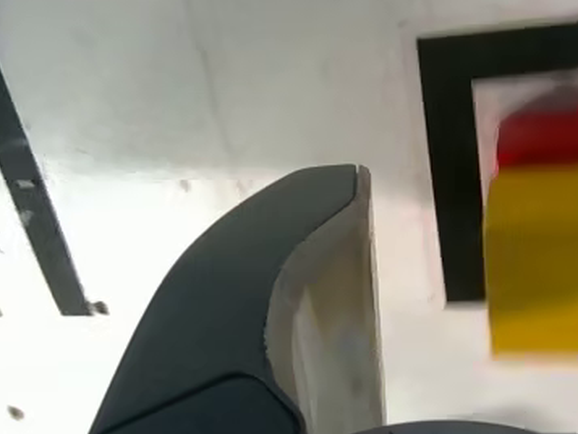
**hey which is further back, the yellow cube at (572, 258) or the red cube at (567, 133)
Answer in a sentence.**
Of the yellow cube at (572, 258) and the red cube at (567, 133), the one farther from the camera is the red cube.

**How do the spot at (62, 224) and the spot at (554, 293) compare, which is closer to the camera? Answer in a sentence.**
Checking the spot at (62, 224) against the spot at (554, 293), the one with less depth is the spot at (554, 293).

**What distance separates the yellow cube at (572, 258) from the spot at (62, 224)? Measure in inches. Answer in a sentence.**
The distance separating the yellow cube at (572, 258) and the spot at (62, 224) is roughly 8.9 inches.

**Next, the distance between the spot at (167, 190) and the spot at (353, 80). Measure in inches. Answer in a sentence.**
Measured in 3D, the distance from the spot at (167, 190) to the spot at (353, 80) is 3.7 inches.

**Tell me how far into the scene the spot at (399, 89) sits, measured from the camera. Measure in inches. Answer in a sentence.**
The distance from the camera to the spot at (399, 89) is 8.7 inches.

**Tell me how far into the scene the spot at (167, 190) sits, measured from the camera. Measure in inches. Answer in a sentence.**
Measured from the camera, the spot at (167, 190) is 10.7 inches away.

